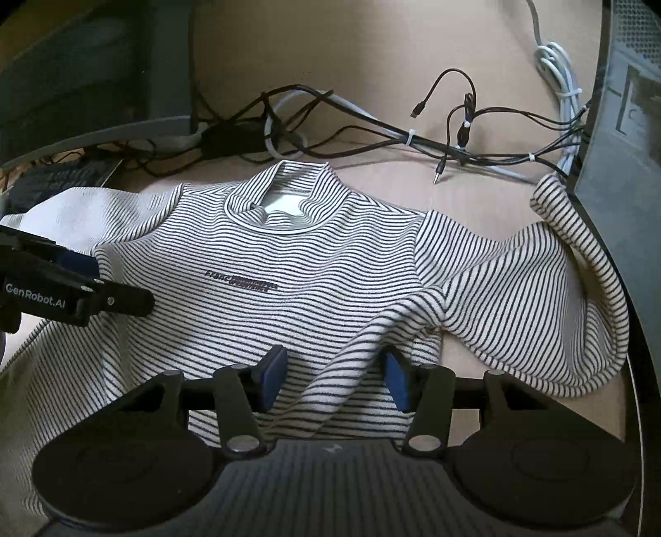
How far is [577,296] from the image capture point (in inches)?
6.54

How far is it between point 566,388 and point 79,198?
463mm

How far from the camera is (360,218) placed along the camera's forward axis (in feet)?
0.80

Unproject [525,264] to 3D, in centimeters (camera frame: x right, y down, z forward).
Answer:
(11.6, -1.1, 16.3)

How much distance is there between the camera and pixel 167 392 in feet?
0.24

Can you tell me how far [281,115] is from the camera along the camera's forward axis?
1.060 feet

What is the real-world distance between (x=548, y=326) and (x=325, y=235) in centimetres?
16.9

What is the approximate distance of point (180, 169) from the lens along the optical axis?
36.3 centimetres

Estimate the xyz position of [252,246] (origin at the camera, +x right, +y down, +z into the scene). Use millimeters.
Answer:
(-62, -27, 228)

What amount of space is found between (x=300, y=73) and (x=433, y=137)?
194mm

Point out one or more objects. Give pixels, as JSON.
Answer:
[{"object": "grey computer case", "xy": [624, 145]}]

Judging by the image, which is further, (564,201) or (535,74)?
(535,74)

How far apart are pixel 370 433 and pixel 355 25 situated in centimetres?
40.9

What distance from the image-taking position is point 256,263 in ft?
0.71

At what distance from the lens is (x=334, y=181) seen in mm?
272

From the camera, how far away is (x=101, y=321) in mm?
155

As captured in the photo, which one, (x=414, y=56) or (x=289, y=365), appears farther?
(x=414, y=56)

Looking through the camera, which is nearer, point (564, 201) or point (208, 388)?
point (208, 388)
